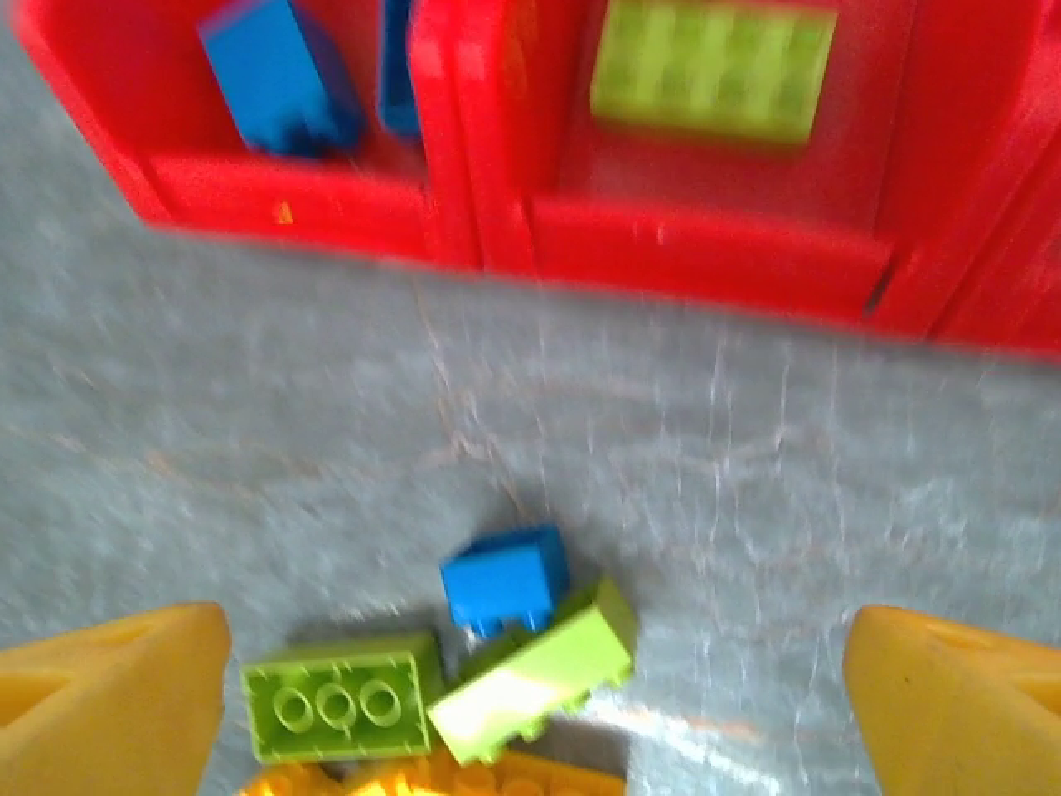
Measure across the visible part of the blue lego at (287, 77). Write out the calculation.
Real size ~ 4.0 cm
Opposite edges: (227, 101), (341, 56)
Size in the image = sqrt((341 - 227)**2 + (101 - 56)**2) = 123 px
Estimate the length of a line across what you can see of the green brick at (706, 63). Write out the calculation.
Real size ~ 6.3 cm
Opposite edges: (599, 50), (823, 79)
Size in the image = sqrt((823 - 599)**2 + (79 - 50)**2) = 226 px
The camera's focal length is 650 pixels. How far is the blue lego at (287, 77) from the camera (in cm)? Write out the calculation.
Depth = focal length * real size / size in the image = 650 * 4.0 / 123 = 21.1 cm
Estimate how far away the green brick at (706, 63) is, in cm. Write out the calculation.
Depth = focal length * real size / size in the image = 650 * 6.3 / 226 = 18.1 cm
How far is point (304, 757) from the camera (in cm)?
21.3
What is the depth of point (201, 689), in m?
0.09
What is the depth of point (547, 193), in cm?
19.8
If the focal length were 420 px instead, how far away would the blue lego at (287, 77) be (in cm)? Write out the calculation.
Depth = focal length * real size / size in the image = 420 * 4.0 / 123 = 13.7 cm
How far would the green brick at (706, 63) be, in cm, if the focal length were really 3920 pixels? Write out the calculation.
Depth = focal length * real size / size in the image = 3920 * 6.3 / 226 = 109.3 cm
